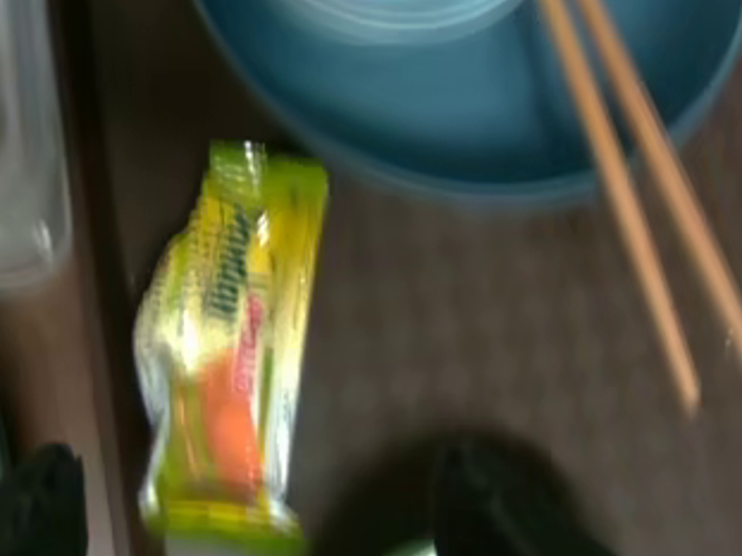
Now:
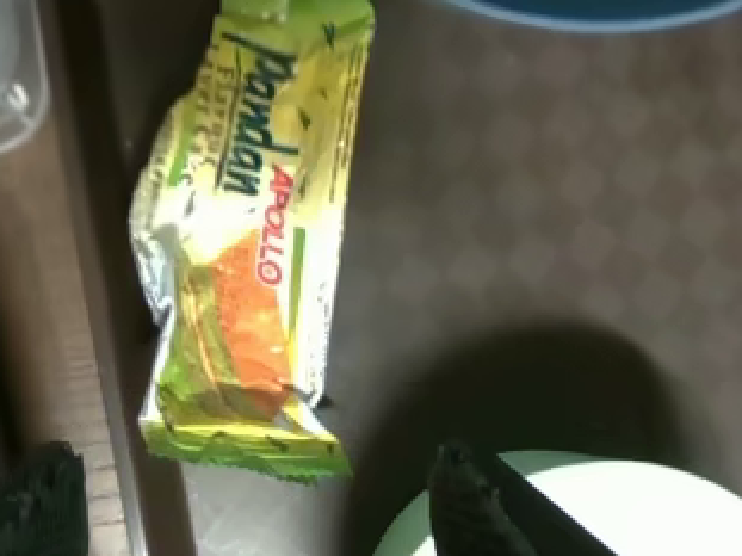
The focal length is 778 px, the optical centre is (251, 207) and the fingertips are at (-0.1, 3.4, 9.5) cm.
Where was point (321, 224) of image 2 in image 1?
[286, 345]
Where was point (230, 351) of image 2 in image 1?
[211, 449]
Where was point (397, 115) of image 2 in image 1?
[346, 260]
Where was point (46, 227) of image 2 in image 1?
[63, 350]
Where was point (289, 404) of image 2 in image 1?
[259, 494]
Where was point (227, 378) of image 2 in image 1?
[209, 471]
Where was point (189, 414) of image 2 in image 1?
[179, 499]
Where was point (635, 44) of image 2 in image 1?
[528, 207]
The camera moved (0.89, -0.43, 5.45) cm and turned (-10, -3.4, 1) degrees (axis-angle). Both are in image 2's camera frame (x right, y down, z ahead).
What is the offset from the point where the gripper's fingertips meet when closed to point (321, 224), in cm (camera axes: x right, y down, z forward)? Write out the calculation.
Same point in image 1: (286, 345)
Lens distortion: small
Without the rotation = (286, 345) rotated by (10, 3.4, -1) degrees = (333, 207)
Disparity in y = 207 - 224 = -17 px
Pixels from centre = 207 - 207 = 0 px
Depth = (focal length · move down - pixels from centre · move ahead) / disparity = (778 · (-0.43) - 0 · 5.45) / (-17) = (-334.54 - 0) / (-17) = -334.54 / (-17) = 19.7 cm
Right of the camera = (x - centre x) · depth / focal length = (321 - 251) · 19.7 / 778 = 1.8 cm
Down from the camera = (y - centre y) · depth / focal length = (224 - 207) · 19.7 / 778 = 0.4 cm
From the fingertips = (right, down, depth) - fingertips = (1.8, 0.4, 19.7) - (-0.1, 3.4, 9.5) = (1.9, -3.0, 10.2) cm
Is that point where the fingertips would close? no
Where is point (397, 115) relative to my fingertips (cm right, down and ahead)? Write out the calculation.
Same point in image 1: (346, 260)
Lens distortion: small
Without the rotation = (346, 260) rotated by (10, 3.4, -1) degrees = (394, 122)
Disparity in y = 122 - 115 = 7 px, too small to triangulate
Depth ≈ 21.8 cm
Right of the camera = (x - centre x) · depth / focal length = (397 - 251) · 21.8 / 778 = 4.1 cm
Down from the camera = (y - centre y) · depth / focal length = (115 - 207) · 21.8 / 778 = -2.6 cm
From the fingertips = (right, down, depth) - fingertips = (4.1, -2.6, 21.8) - (-0.1, 3.4, 9.5) = (4.2, -6.0, 12.3) cm
Is that point where the fingertips would close? no
